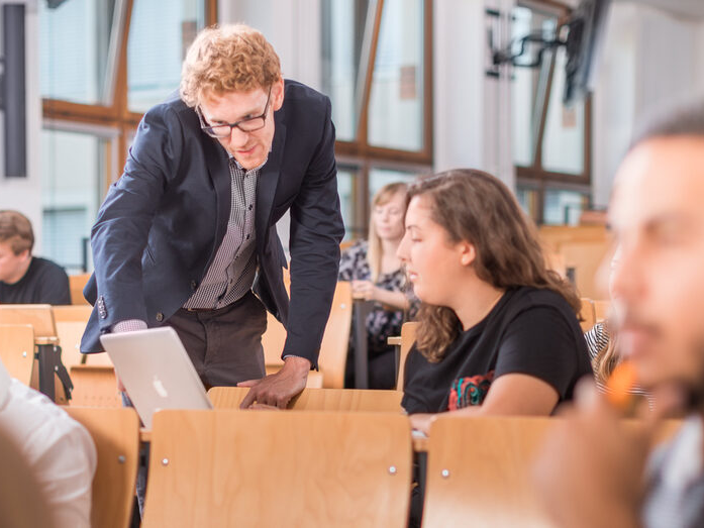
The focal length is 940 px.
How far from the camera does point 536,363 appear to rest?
176 centimetres

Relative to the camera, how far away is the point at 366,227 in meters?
8.39

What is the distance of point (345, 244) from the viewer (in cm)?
646

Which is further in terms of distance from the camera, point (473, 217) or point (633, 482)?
point (473, 217)

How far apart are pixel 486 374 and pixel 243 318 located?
2.44ft

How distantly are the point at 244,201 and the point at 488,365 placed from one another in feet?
2.38

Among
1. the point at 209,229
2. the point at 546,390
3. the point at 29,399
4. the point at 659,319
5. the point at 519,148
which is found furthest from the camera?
the point at 519,148

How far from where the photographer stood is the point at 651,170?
1.87 feet

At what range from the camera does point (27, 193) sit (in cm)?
595

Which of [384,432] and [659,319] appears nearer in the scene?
[659,319]

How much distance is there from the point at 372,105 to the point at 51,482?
7.49 meters

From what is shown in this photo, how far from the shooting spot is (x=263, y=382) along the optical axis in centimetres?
219

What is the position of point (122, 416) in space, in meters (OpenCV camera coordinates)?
(-0.42, 0.28, 1.72)

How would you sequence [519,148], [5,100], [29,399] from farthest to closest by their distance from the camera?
[519,148] → [5,100] → [29,399]

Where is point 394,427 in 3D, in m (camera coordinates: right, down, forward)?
(0.07, 0.29, 1.67)

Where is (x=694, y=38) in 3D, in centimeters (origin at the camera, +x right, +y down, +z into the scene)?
(464, -306, 1286)

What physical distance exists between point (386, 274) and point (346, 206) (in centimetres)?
364

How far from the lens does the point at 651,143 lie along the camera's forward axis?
58 cm

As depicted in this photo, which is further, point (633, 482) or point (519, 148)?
point (519, 148)

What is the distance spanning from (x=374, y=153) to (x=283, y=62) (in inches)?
78.7

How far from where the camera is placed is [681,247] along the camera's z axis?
527 millimetres

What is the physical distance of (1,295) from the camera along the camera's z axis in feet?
15.2

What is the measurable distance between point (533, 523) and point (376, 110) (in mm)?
7360
